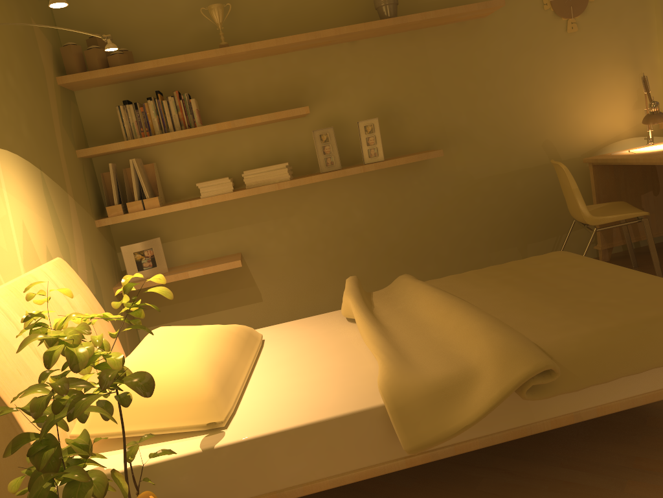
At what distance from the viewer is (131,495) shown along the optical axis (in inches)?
62.0

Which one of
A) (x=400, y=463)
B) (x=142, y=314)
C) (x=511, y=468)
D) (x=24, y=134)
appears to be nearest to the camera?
(x=142, y=314)

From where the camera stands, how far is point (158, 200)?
10.9ft

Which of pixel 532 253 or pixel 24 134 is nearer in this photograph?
pixel 24 134

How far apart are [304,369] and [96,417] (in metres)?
0.69

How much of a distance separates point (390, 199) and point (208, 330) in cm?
194

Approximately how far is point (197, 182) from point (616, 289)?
2477 millimetres

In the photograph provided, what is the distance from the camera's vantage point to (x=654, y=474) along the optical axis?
1705mm

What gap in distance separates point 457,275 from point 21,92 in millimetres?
2140

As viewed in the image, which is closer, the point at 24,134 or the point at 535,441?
the point at 535,441

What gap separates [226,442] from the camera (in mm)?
1600

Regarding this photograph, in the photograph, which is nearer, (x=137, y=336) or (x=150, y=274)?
(x=150, y=274)

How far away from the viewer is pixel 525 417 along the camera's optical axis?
172 cm

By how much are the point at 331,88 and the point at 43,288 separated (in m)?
2.20

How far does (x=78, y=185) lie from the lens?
3.10m

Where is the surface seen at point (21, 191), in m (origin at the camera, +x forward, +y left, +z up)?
(2.32, 1.25, 0.23)

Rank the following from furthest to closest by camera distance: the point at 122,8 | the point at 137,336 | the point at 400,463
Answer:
the point at 137,336, the point at 122,8, the point at 400,463

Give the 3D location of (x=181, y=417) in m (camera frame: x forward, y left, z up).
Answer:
(1.69, 0.44, -0.50)

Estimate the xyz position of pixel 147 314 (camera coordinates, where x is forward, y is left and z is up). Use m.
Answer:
(3.68, 1.18, -0.42)

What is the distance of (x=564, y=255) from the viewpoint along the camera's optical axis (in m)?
2.67

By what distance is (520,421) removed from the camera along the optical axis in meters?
1.72

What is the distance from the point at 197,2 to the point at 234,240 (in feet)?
4.76

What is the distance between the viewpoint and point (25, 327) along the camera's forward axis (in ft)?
4.68
